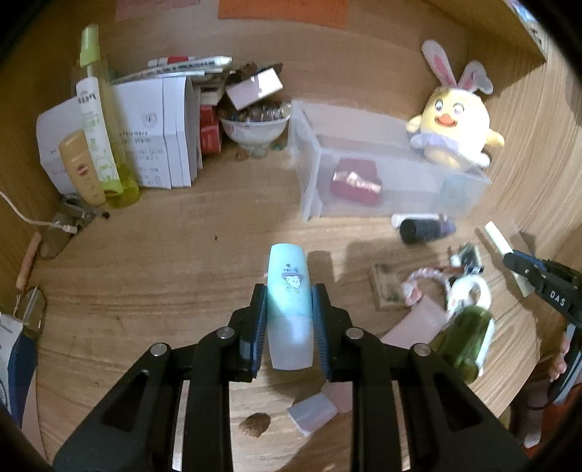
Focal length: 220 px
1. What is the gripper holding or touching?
The near gripper has a light blue and white tube between its black jaws.
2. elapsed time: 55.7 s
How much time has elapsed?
55.7 seconds have elapsed.
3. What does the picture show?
A cluttered wooden table with a clear plastic bin, a yellow plush toy with bunny ears, bottles and other small items, seen from above a black gripper.
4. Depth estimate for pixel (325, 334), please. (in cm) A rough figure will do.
The depth of pixel (325, 334) is 8 cm.
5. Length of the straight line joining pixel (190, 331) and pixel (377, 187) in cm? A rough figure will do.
The 3D distance between pixel (190, 331) and pixel (377, 187) comes to 20 cm.
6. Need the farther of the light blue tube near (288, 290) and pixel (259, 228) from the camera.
Out of the light blue tube near (288, 290) and pixel (259, 228), the one further from the camera is pixel (259, 228).
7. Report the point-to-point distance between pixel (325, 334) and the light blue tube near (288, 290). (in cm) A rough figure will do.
The vector from pixel (325, 334) to the light blue tube near (288, 290) has a length of 4 cm.
